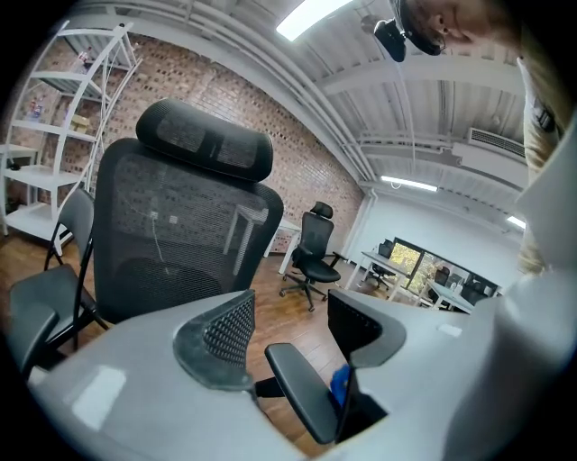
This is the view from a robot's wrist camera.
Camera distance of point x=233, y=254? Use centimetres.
Depth: 33.9cm.
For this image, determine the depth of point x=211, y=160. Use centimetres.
Point x=211, y=160 sits about 28.1cm away.
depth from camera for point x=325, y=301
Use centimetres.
Close to 165.4cm.
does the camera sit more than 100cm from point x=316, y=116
Yes
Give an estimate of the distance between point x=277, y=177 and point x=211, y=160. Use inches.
I get 72.9in.
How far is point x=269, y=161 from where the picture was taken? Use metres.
The camera is 0.320m from point x=269, y=161.
